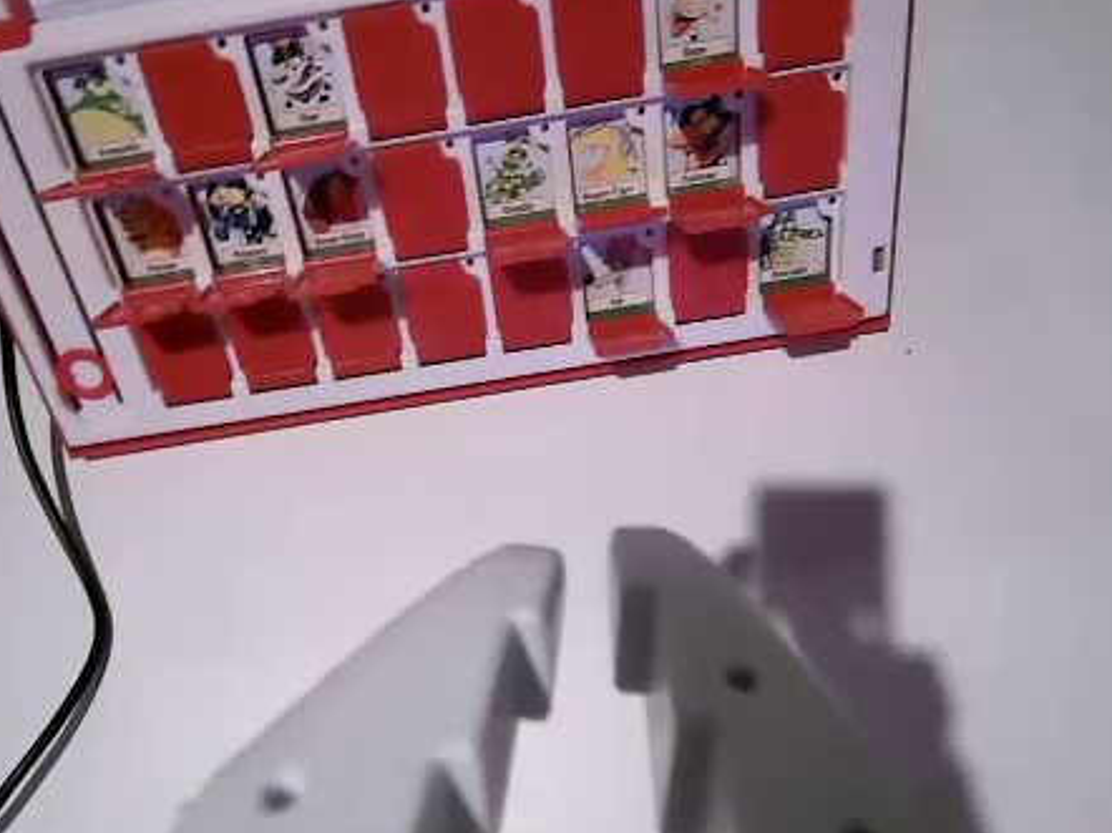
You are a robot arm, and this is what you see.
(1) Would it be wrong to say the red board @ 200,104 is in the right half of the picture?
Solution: yes
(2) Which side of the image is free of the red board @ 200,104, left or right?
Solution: right
